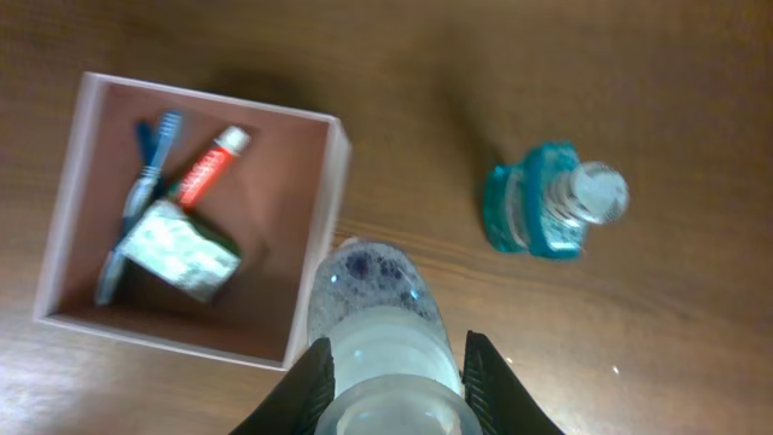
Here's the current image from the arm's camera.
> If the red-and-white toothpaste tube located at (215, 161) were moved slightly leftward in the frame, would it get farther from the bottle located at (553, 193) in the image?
Yes.
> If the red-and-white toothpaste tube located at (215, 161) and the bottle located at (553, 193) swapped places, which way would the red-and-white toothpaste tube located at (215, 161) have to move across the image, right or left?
Right.
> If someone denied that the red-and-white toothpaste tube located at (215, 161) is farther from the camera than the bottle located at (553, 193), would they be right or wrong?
Wrong.
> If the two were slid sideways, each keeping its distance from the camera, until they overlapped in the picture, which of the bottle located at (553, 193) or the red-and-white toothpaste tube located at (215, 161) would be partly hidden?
The red-and-white toothpaste tube.
